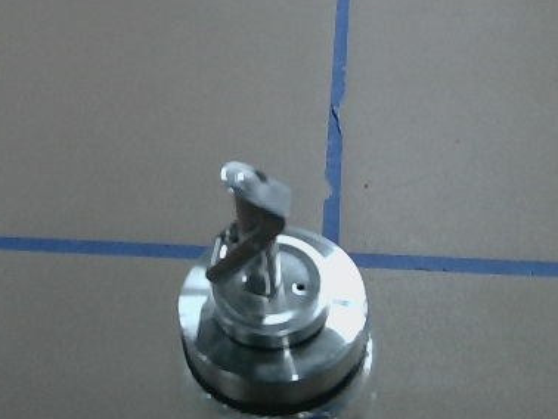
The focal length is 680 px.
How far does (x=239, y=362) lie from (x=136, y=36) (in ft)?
1.377

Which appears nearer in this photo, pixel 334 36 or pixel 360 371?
pixel 360 371

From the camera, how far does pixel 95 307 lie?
377 millimetres

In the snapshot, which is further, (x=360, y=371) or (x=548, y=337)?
(x=548, y=337)

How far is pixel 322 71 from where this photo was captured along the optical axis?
1.654ft

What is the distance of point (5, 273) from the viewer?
1.290 feet

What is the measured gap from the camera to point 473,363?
1.148 ft

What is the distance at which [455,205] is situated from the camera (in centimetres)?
41.8

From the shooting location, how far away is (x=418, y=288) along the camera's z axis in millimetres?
381

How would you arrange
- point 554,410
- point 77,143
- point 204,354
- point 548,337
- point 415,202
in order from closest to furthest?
point 204,354, point 554,410, point 548,337, point 415,202, point 77,143

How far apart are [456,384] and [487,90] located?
0.231m

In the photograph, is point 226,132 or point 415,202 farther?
point 226,132

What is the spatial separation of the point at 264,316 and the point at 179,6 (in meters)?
0.444

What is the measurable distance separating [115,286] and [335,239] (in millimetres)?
130

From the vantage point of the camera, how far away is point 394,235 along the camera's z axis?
1.329 ft

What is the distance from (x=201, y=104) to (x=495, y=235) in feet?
0.718

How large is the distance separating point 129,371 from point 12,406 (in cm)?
6.0

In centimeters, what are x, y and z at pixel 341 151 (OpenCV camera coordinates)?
(4.1, -3.8, 45.1)

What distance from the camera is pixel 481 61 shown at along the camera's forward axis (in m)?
0.508

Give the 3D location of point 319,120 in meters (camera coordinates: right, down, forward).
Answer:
(0.028, -0.061, 0.471)

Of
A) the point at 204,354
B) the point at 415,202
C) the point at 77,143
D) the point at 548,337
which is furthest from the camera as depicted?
the point at 77,143

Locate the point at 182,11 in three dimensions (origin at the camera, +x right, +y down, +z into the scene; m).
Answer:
(-0.079, -0.162, 0.559)

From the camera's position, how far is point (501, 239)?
1.315 feet
